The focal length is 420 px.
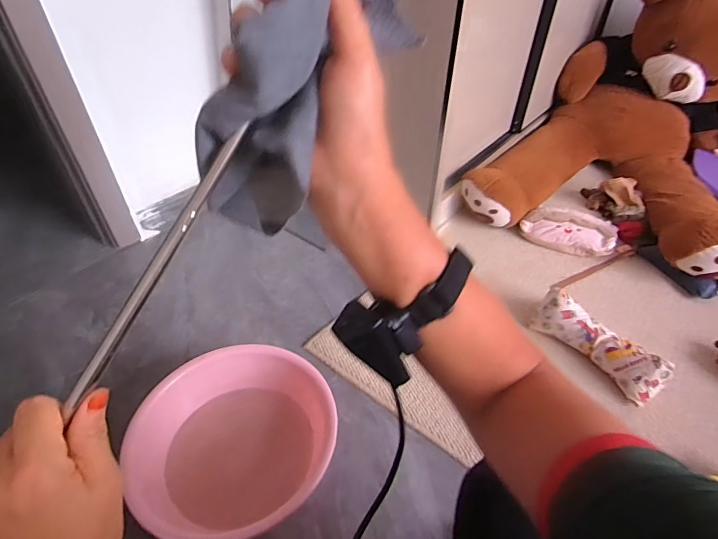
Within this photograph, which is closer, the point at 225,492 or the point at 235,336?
the point at 225,492

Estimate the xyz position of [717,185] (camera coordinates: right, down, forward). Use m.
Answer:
(1.689, -0.397, 1.938)

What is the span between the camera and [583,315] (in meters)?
1.044

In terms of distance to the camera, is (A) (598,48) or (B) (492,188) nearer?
(B) (492,188)

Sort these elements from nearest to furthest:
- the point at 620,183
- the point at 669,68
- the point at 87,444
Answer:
the point at 87,444 → the point at 620,183 → the point at 669,68

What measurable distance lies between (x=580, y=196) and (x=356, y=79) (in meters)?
1.671

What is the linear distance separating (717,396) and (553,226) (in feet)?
2.088

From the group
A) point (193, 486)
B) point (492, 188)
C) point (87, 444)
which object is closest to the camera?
point (87, 444)

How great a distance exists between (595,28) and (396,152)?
170.1cm

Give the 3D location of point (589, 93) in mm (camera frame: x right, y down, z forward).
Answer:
(1060, -810, 1908)

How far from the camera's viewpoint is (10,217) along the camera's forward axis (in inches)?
60.08

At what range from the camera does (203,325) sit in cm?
112.0

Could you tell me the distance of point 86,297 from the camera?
1.206 metres

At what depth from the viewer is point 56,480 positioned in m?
0.242

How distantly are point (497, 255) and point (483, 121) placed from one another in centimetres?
80.0

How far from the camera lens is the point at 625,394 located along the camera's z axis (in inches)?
38.06

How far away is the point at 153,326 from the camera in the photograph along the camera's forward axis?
107.5 centimetres

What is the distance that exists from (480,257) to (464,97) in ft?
2.932

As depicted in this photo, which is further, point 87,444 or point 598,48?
point 598,48

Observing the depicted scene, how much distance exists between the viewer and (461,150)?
1930mm

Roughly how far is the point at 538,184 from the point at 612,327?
22.79 inches

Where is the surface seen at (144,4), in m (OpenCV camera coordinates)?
(-0.581, -0.719, 1.169)

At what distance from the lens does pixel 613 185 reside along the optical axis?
4.939ft
